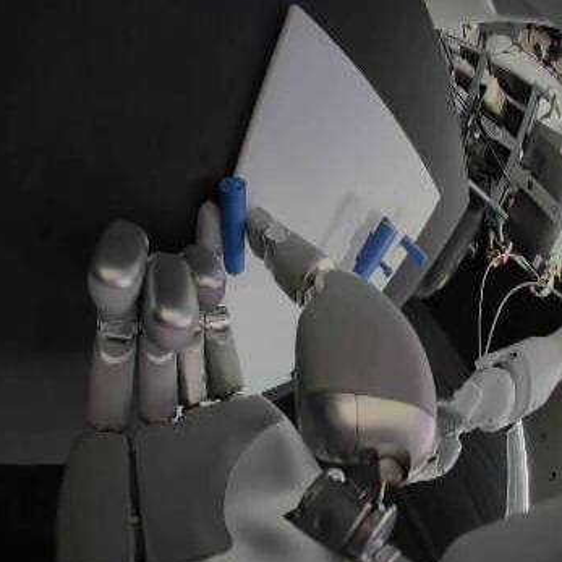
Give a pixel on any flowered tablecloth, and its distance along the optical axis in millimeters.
Can't see any flowered tablecloth.

Which is further into the scene, pixel <235, 212> or pixel <112, 428>?
Pixel <235, 212>.

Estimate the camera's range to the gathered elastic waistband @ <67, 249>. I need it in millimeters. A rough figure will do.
No gathered elastic waistband in this image.

